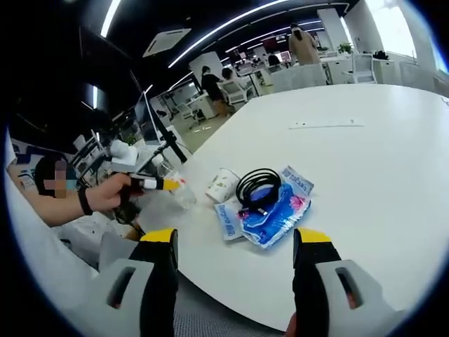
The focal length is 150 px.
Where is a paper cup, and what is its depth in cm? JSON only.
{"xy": [222, 189], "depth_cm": 35.4}
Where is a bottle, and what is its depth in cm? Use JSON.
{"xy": [184, 196], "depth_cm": 38.7}
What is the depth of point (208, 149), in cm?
69.7
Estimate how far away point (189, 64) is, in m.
4.205
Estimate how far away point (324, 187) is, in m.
0.275
